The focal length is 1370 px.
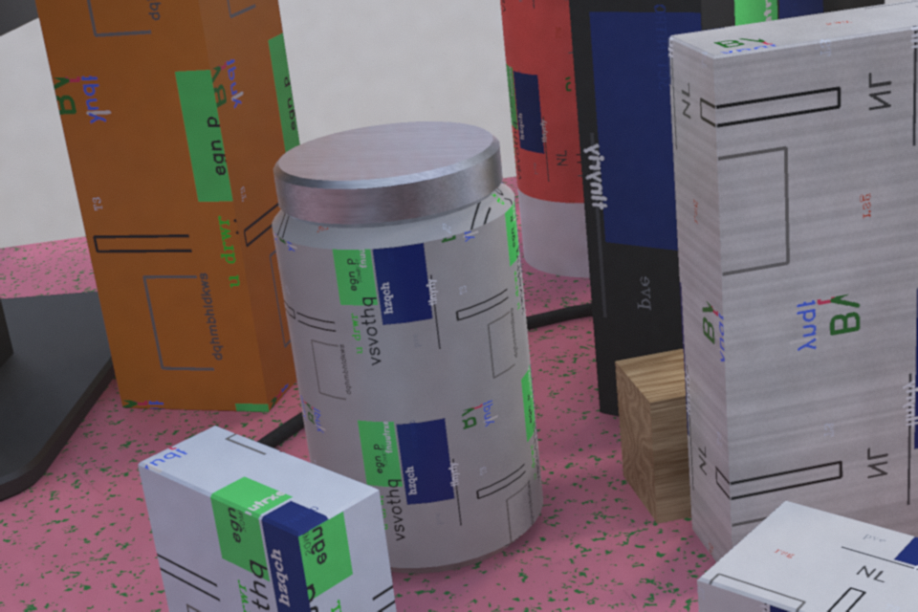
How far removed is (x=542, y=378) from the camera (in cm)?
59.1

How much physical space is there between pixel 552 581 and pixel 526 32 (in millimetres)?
317

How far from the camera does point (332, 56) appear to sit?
3212 millimetres

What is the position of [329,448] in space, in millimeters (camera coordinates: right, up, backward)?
(-42, -47, -445)

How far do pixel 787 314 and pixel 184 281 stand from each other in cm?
27.5

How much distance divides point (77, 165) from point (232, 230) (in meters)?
0.072

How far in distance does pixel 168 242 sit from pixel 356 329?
6.96 inches

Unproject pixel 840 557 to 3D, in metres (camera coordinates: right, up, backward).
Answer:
(0.102, -0.067, -0.365)

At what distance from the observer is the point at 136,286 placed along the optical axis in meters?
0.581

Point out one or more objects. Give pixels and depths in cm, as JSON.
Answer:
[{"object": "jar", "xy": [413, 333], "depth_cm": 41.8}]

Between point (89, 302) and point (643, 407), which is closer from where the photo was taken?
point (643, 407)

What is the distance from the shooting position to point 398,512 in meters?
0.441

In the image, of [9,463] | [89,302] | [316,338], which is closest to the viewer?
[316,338]

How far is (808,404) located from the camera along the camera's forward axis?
411 mm

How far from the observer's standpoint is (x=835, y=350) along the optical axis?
40.7 cm

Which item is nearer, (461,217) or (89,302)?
(461,217)

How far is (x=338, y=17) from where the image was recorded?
3.193 meters

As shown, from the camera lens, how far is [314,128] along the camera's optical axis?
3238 mm
